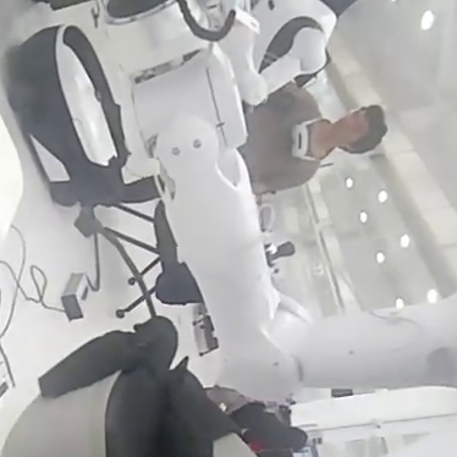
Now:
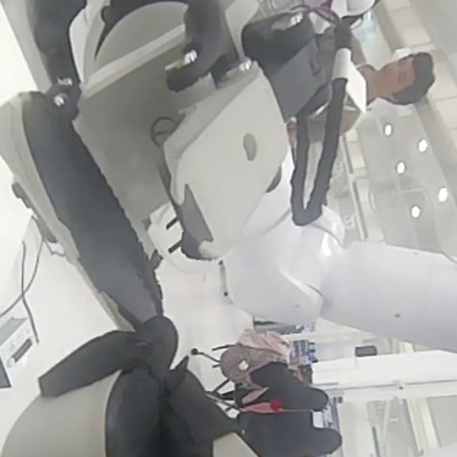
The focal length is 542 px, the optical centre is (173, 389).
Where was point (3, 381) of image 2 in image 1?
out of view
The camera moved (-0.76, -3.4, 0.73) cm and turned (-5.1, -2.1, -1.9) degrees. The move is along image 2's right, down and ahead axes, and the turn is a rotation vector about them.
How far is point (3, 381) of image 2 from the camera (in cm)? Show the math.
Match in image 1: out of view, so can't triangulate
Depth by eye: about 167.7 cm
